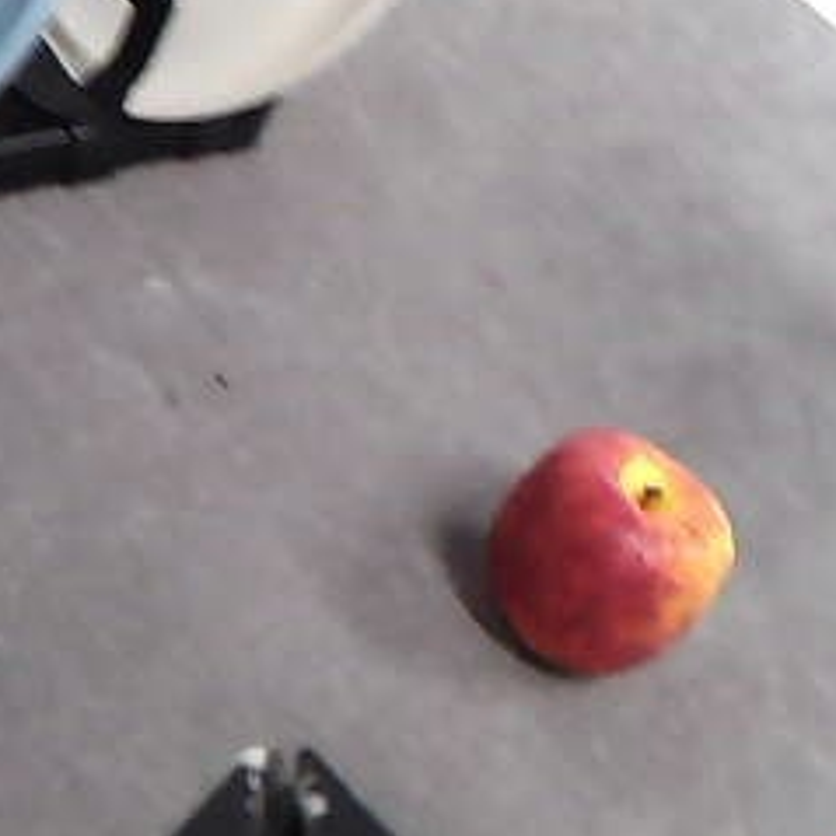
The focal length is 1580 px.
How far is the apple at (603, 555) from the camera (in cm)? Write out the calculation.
Physical span ≈ 7.4 cm
Edge pixels: (520, 639), (688, 471)
Span in pixels = √((688 − 520)² + (639 − 471)²) = 238 px
Depth = focal length × physical span ÷ span in pixels = 1580 × 7.4 ÷ 238 = 49.1 cm
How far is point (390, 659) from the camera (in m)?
0.49
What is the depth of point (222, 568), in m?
0.48
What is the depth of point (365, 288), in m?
0.61
